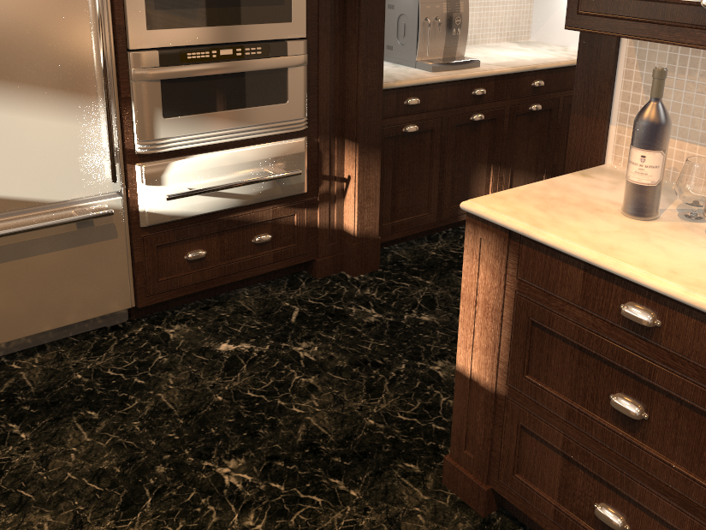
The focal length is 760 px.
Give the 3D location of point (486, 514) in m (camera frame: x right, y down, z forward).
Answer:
(0.38, 0.70, 2.23)

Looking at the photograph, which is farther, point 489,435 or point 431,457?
point 431,457

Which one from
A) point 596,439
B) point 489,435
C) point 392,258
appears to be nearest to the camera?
point 596,439

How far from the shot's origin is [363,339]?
312 cm

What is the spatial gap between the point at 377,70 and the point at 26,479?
2055 millimetres

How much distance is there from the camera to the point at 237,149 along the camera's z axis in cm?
312

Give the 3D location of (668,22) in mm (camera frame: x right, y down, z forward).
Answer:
(748, -571, 1710)

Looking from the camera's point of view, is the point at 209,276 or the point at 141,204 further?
the point at 209,276

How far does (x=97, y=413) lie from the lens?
2663 millimetres

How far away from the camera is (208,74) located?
9.51ft

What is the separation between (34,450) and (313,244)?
4.92 feet

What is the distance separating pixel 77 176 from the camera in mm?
2786

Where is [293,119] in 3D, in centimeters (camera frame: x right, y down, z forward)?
(-26, -63, 323)

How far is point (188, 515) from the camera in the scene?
2239mm

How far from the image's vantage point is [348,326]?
321 centimetres

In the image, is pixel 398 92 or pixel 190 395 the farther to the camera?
pixel 398 92

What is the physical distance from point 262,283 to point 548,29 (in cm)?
262

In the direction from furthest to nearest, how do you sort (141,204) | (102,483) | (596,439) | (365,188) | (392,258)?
(392,258) → (365,188) → (141,204) → (102,483) → (596,439)

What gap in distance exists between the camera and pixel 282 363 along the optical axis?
2.95 m

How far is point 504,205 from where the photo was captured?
6.37ft

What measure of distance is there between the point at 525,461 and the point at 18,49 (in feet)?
6.75

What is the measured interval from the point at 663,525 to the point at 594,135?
1140 millimetres

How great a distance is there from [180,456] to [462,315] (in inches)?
40.0
